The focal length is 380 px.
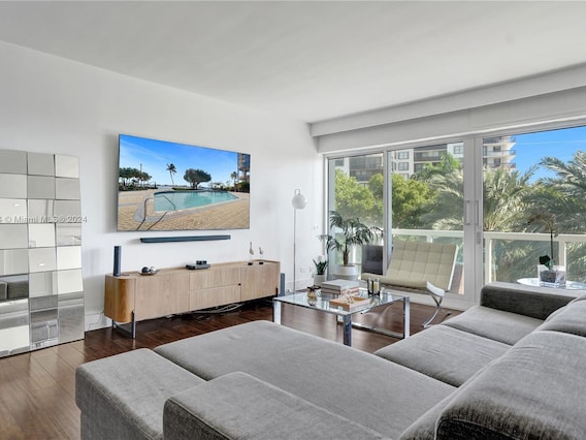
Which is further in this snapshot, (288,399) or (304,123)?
(304,123)

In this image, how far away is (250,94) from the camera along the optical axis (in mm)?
4424

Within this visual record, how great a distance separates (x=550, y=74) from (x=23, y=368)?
17.5 ft

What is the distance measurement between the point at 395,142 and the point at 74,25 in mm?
3853

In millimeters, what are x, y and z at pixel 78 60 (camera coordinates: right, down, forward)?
(-1991, -1482, 3447)

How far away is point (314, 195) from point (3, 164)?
4.03 metres

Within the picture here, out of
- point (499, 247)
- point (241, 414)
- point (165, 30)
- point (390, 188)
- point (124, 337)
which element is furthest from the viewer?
point (390, 188)

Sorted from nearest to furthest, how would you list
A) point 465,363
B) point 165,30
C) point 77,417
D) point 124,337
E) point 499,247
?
1. point 465,363
2. point 77,417
3. point 165,30
4. point 124,337
5. point 499,247

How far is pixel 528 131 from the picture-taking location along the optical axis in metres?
4.24

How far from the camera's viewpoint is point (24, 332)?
3020mm

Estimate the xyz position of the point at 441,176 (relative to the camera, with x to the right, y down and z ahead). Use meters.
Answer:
(1.90, -0.56, 4.87)

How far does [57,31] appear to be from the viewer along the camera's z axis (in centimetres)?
289

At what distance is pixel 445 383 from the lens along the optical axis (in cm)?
153

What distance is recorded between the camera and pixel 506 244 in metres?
4.38

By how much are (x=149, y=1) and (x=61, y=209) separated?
75.6 inches

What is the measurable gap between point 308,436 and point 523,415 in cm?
43

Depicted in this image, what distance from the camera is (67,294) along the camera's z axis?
10.8 ft

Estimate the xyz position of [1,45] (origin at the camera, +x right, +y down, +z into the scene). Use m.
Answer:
(-2.42, -1.45, 3.07)

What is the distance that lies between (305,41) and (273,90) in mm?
1247

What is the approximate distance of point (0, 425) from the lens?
1.97 m

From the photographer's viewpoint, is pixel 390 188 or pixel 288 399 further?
pixel 390 188

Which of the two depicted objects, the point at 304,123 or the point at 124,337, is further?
the point at 304,123

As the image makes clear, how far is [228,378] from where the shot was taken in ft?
3.63
